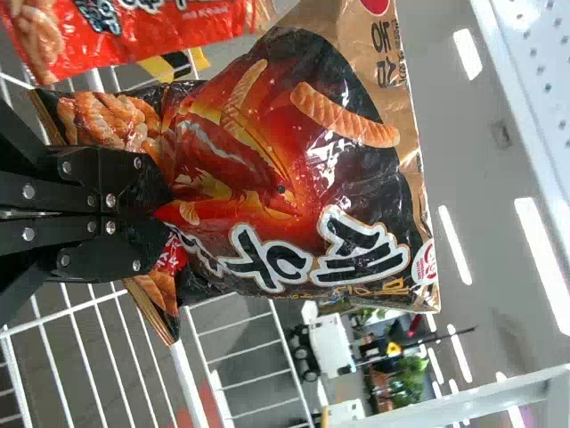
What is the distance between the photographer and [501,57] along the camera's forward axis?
0.936 ft

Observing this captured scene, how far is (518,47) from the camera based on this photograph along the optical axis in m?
0.283

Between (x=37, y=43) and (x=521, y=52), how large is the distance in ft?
1.225

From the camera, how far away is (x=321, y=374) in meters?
4.398

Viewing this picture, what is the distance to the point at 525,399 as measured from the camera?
287 mm

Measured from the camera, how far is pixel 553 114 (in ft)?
0.915

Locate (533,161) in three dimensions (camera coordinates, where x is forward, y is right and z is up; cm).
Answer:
(28.0, 19.7, 4.0)

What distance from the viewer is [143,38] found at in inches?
11.51

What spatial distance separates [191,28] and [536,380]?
1.349 feet

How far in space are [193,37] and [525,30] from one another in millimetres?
275

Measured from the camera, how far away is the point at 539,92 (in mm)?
281

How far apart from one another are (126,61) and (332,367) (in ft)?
14.472

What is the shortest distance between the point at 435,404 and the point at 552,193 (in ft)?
0.655

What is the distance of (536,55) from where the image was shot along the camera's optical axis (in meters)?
0.281

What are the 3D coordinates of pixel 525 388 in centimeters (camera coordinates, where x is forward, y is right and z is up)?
(28.8, 19.6, -14.6)

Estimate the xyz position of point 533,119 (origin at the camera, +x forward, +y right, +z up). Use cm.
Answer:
(28.1, 19.8, 7.5)

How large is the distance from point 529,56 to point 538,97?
3.4 cm

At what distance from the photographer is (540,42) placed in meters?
0.281
